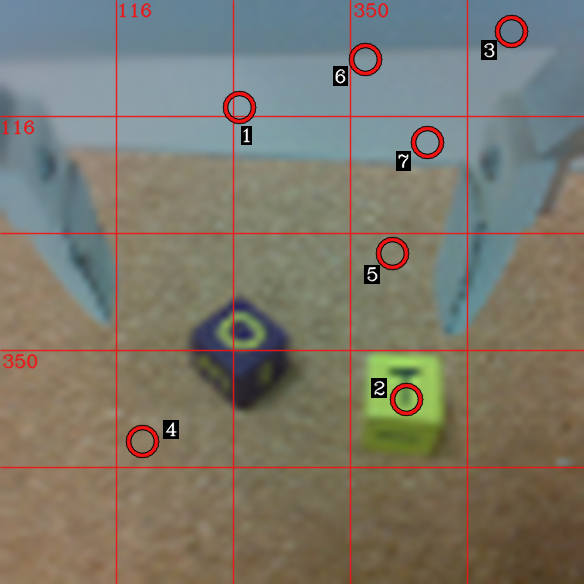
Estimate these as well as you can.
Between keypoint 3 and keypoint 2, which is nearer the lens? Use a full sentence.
Of keypoint 2 and keypoint 3, the camera is closer to keypoint 2.
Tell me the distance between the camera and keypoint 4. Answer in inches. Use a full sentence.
Measured from the camera, keypoint 4 is 13.8 inches away.
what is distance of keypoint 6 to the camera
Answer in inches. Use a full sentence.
The distance from the camera to keypoint 6 is 21.9 inches.
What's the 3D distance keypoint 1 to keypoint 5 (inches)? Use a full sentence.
distance from keypoint 1 to keypoint 5 is roughly 6.8 inches
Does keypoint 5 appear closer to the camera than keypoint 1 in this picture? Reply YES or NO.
YES
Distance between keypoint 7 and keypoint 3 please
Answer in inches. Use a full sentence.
The distance of keypoint 7 from keypoint 3 is about 5.1 inches.
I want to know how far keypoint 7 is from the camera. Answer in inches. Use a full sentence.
The camera's distance to keypoint 7 comes out to 19.4 inches.
